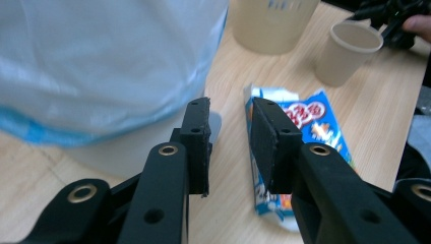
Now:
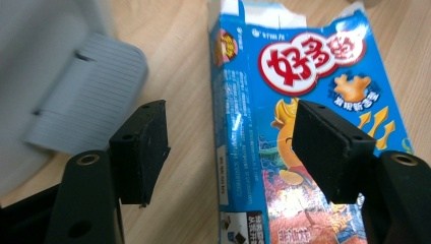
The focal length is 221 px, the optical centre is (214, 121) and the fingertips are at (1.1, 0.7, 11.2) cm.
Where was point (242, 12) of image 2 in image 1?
[261, 94]
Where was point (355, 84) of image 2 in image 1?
[322, 127]
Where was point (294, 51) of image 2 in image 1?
[290, 112]
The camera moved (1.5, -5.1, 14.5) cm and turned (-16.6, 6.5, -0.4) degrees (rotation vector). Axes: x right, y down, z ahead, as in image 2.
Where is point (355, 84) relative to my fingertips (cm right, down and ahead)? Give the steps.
Match in image 1: (322, 127)
Lens distortion: small
With the camera's turn undone = (322, 127) rotated by (16.6, -6.5, 0.4) degrees = (296, 63)
Shift in x = 296 - 355 = -59 px
Pixels from centre = 296 - 214 = 82 px
Depth = (focal length * move right - pixels from centre * move ahead) / shift = (221 * 1.5 - 82 * 14.5) / (-59) = (331.5 - 1189) / (-59) = -857.5 / (-59) = 14.5 cm
Right of the camera = (x - centre x) * depth / focal length = (355 - 214) * 14.5 / 221 = 9.3 cm
Down from the camera = (y - centre y) * depth / focal length = (84 - 121) * 14.5 / 221 = -2.4 cm
From the fingertips = (right, down, depth) - fingertips = (9.3, -2.4, 14.5) - (1.1, 0.7, 11.2) = (8.2, -3.1, 3.3) cm
Between the fingers? no
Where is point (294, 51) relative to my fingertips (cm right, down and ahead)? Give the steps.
Match in image 1: (290, 112)
Lens distortion: small, but the shift is too small to rely on once the turn is undone
Depth ≈ 15.5 cm
Right of the camera = (x - centre x) * depth / focal length = (294 - 214) * 15.5 / 221 = 5.6 cm
Down from the camera = (y - centre y) * depth / focal length = (51 - 121) * 15.5 / 221 = -4.9 cm
From the fingertips = (right, down, depth) - fingertips = (5.6, -4.9, 15.5) - (1.1, 0.7, 11.2) = (4.5, -5.6, 4.3) cm
Between the fingers? no
